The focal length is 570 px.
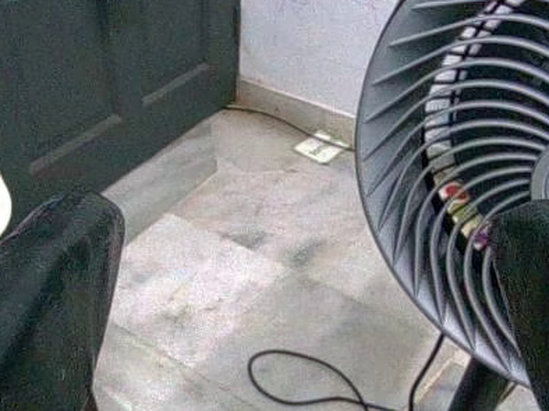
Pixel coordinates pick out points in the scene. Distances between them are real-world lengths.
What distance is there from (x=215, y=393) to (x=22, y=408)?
0.897 m

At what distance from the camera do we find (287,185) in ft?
4.240

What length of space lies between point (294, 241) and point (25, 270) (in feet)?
3.603

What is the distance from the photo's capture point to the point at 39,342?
2.54 inches

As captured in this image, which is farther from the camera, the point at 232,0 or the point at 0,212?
the point at 232,0

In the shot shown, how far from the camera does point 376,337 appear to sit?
998 mm

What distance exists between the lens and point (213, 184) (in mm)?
1286

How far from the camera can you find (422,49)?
27.7cm

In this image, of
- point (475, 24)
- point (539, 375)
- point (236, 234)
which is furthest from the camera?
point (236, 234)

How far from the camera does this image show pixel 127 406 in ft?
2.918

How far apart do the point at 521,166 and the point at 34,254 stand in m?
0.252

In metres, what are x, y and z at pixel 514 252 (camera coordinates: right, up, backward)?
(0.041, -0.008, -0.097)

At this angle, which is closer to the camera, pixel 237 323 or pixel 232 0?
pixel 237 323

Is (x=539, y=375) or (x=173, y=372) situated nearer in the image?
(x=539, y=375)

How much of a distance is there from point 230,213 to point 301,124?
37.1 cm

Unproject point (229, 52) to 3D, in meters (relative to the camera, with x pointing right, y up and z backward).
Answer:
(-0.117, 0.393, -1.427)

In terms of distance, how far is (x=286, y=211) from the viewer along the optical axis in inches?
48.36

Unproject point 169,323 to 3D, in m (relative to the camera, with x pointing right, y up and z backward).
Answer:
(-0.189, -0.211, -1.001)

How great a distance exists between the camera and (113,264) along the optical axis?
0.315 feet

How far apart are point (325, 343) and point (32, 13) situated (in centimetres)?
75.7

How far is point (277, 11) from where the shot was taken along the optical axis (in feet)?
4.415

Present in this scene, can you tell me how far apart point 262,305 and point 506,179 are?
2.611ft

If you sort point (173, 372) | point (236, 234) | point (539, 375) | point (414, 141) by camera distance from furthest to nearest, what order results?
point (236, 234)
point (173, 372)
point (414, 141)
point (539, 375)
